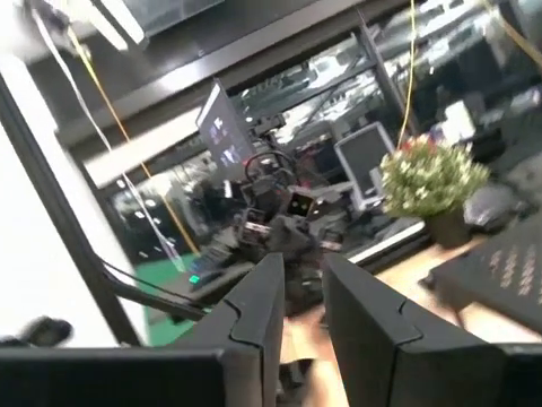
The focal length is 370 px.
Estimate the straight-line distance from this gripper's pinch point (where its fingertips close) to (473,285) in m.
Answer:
0.189

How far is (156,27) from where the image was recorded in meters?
3.375

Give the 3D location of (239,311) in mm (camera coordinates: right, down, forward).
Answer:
(-6, 20, 69)

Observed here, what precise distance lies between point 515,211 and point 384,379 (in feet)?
2.336

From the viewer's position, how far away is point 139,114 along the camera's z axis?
349.5 centimetres

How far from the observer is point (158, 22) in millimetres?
3358

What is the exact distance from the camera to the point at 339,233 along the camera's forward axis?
0.633m

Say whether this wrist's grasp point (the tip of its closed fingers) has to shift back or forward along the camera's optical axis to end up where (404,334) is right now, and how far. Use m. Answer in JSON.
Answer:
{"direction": "back", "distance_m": 0.048}

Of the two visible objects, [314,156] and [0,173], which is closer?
[0,173]

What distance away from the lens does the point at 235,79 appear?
354.6cm

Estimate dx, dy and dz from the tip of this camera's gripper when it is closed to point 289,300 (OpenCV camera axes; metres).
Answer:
(0.028, 0.182, 0.655)

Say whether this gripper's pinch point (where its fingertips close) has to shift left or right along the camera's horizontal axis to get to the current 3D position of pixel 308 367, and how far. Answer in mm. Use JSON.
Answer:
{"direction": "right", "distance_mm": 42}

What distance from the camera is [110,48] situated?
3.378m

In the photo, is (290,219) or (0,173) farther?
(0,173)

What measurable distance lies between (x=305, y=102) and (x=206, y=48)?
1091 mm

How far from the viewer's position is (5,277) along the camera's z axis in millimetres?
1676

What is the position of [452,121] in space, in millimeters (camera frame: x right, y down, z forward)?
(1182, -534, 2375)

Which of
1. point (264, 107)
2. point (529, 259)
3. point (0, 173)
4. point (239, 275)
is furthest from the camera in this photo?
point (264, 107)

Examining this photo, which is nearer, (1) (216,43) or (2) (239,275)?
(2) (239,275)

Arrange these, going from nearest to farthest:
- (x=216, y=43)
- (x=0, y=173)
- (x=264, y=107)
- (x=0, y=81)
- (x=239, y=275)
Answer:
1. (x=0, y=81)
2. (x=239, y=275)
3. (x=0, y=173)
4. (x=216, y=43)
5. (x=264, y=107)

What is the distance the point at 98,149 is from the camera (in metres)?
3.504

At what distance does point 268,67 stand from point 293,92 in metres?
0.353

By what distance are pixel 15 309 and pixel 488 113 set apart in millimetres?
3096

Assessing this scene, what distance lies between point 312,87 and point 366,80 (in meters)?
0.557

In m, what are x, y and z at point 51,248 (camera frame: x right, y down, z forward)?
(-1.236, 0.251, 2.057)

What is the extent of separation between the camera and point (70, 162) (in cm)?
343.1

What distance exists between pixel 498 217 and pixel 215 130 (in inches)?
42.60
